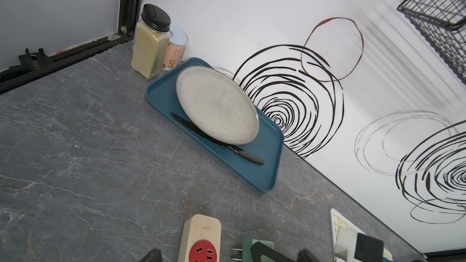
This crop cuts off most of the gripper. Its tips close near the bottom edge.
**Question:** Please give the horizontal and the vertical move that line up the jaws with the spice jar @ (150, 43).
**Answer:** left 5.2 inches, up 4.2 inches

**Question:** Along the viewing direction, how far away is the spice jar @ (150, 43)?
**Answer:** 11.7 inches

